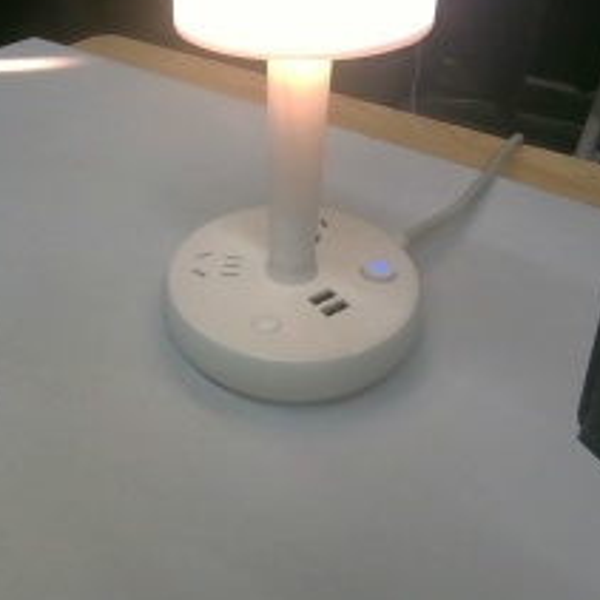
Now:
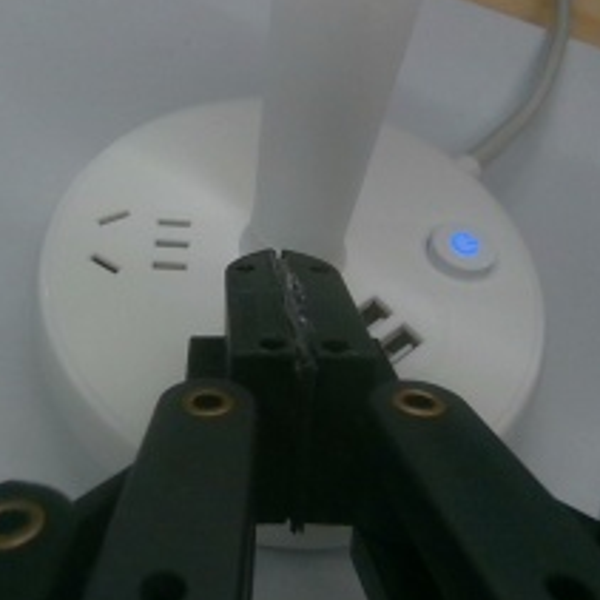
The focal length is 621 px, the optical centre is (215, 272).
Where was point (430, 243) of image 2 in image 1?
[362, 267]
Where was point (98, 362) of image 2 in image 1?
[194, 309]
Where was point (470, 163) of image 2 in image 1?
[401, 238]
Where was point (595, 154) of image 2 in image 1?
[498, 241]
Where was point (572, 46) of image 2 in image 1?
[498, 181]
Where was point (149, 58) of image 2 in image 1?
[227, 190]
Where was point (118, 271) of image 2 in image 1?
[205, 276]
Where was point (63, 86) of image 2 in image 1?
[177, 205]
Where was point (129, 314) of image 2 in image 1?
[209, 292]
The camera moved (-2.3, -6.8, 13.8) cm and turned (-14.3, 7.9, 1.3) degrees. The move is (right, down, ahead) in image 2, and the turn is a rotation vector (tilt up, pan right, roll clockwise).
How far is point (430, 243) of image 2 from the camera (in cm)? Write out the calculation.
Match in image 1: (362, 267)
Lens distortion: small
Without the rotation = (362, 267) rotated by (14.3, -7.9, -1.3) degrees = (275, 108)
Parallax in x = 275 - 430 = -155 px
Pixels from centre = 275 - 215 = 60 px
Depth = (focal length * move right - pixels from centre * move ahead) / parallax = (621 * (-2.3) - 60 * 13.8) / (-155) = (-1428.3 - 828) / (-155) = -2256.3 / (-155) = 14.6 cm
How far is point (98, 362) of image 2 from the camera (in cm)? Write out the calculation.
Match in image 1: (194, 309)
Lens distortion: small
Without the rotation = (194, 309) rotated by (14.3, -7.9, -1.3) degrees = (105, 153)
Parallax in y = 153 - 362 = -209 px
Pixels from centre = 153 - 272 = -119 px
Depth = (focal length * move down - pixels from centre * move ahead) / parallax = (621 * (-6.8) - (-119) * 13.8) / (-209) = (-4222.8 - (-1642.2)) / (-209) = -2580.6 / (-209) = 12.3 cm
